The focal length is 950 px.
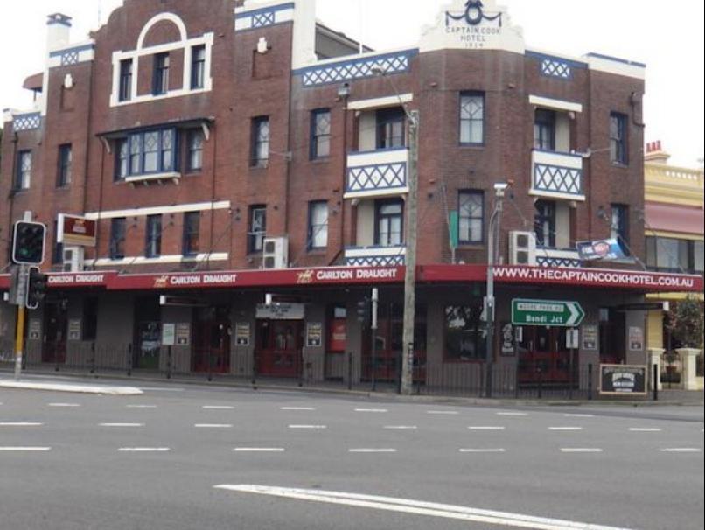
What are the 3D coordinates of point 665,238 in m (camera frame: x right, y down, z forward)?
(13.35, -1.14, 40.56)

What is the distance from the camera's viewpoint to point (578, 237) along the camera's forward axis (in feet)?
112

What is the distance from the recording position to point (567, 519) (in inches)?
311

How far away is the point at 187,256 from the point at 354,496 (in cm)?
3006

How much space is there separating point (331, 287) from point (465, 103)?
7924mm

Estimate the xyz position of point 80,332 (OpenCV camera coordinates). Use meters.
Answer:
(-11.84, 2.95, 41.41)

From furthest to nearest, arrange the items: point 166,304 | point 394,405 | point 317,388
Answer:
point 166,304 → point 317,388 → point 394,405

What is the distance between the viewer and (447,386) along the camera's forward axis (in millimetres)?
31656

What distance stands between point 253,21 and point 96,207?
35.6 ft

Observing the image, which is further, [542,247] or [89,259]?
[89,259]

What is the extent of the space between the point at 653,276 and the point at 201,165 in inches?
713

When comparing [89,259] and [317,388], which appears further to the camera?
[89,259]

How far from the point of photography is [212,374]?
1435 inches

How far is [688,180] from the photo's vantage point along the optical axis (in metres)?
34.7

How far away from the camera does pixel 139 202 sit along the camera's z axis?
40000mm

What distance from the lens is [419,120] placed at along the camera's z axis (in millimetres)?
32812

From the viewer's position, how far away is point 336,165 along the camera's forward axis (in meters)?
34.7

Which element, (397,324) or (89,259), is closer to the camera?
(397,324)

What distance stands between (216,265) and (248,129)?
5.47 meters

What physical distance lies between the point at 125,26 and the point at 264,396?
22757 millimetres

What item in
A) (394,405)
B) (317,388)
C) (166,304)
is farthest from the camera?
(166,304)

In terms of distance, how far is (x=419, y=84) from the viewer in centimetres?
3303

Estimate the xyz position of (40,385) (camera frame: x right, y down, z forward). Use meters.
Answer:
(-8.07, 3.11, 24.59)
